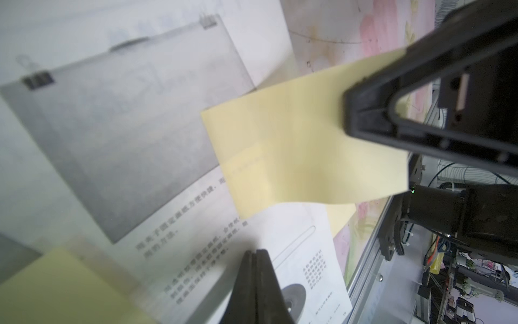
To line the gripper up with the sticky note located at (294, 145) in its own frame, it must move 5cm up.
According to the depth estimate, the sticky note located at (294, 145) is 9cm from the camera.
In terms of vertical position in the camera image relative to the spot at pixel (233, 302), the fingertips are further up.
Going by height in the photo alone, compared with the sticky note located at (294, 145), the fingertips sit lower.
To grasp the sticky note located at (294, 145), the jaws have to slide right.
